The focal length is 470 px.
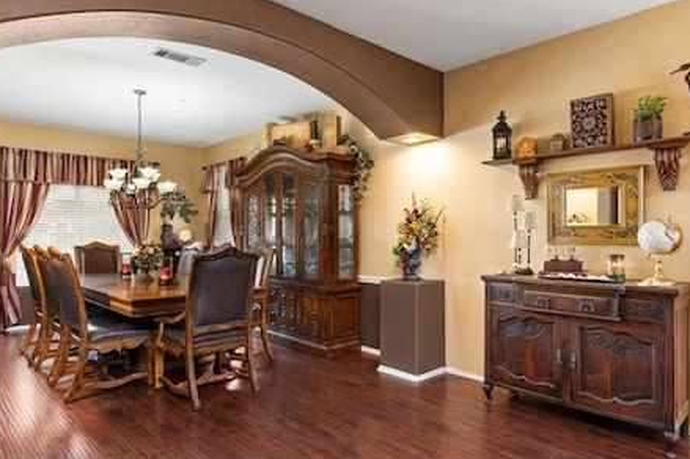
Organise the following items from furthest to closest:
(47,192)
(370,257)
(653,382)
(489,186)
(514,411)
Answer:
(47,192) > (370,257) > (489,186) > (514,411) > (653,382)

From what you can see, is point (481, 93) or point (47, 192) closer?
point (481, 93)

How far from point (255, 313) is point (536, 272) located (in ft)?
8.95

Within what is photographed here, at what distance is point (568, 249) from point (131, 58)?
3.82 meters

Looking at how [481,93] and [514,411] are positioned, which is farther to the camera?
[481,93]

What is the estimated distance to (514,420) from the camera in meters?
3.14

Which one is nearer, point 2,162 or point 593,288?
point 593,288

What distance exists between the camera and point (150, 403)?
3.37 m

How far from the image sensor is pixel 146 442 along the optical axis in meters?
2.73

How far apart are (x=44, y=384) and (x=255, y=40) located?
10.4 ft

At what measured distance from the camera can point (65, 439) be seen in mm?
2768

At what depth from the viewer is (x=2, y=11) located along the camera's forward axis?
201cm

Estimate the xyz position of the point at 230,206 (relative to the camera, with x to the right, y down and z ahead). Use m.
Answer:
(-1.67, -0.33, 6.79)

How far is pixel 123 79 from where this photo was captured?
4.45 metres

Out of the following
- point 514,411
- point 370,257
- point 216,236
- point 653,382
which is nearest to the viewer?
point 653,382

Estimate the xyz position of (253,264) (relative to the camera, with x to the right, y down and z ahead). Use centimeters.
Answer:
(-69, 27, 352)

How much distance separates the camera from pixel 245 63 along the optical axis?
160 inches

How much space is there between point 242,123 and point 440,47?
3.21 meters

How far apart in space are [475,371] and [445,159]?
1.86 meters

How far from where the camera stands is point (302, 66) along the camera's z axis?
3.36 meters

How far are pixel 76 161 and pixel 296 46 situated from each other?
4.68 meters

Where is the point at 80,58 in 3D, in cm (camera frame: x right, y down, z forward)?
(-224, -144, 395)

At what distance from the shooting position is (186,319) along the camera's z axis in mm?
3304
